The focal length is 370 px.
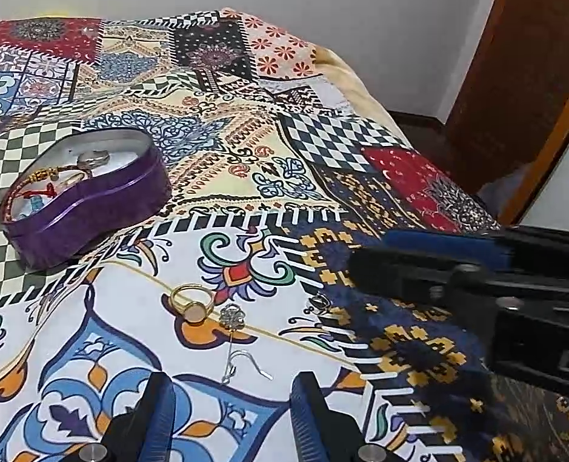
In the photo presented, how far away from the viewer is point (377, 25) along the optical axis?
158.0 centimetres

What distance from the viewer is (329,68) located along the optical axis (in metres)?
0.68

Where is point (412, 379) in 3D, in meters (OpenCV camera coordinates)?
(0.052, 0.055, 0.131)

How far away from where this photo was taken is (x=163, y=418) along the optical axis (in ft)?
0.30

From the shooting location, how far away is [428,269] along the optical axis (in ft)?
0.39

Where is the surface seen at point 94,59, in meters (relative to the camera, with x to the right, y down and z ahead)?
(-0.307, -0.309, 0.530)

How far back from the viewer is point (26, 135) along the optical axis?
0.820ft

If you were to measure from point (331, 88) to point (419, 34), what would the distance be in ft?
4.86

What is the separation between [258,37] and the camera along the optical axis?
0.68 metres

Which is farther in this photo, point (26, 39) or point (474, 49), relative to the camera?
point (474, 49)

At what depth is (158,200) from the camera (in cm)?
19.6

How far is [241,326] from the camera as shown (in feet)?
0.49

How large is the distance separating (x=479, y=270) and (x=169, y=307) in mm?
119

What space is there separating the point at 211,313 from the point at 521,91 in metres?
2.00

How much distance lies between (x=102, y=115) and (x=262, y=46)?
1.551 feet

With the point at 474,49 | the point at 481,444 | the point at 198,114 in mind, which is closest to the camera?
the point at 481,444

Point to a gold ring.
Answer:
[189,301]

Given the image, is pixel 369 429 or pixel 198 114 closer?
pixel 369 429
